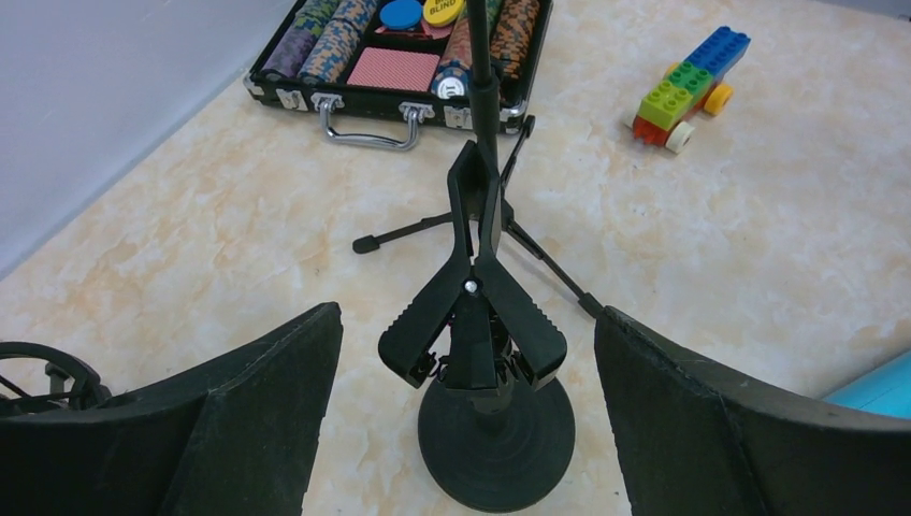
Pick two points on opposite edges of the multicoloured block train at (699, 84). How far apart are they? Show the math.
Physical size ≈ 14.0 cm
Endpoints: (643, 141), (747, 37)
Apparent size = √((747 - 643)² + (141 - 37)²) = 147 px
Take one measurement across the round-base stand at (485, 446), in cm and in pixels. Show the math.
Physical size ≈ 10.5 cm
Endpoints: (420, 447), (574, 445)
Apparent size = √((574 - 420)² + (447 - 445)²) = 154 px
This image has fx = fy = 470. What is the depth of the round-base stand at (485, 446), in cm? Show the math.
Distance = focal length · physical size / apparent size = 470 · 10.5 / 154 = 32.0 cm
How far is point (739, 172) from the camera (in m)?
0.41
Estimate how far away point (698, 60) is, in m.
0.42
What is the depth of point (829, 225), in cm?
38.1
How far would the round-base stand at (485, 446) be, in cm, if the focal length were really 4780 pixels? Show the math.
Distance = focal length · physical size / apparent size = 4780 · 10.5 / 154 = 325.9 cm
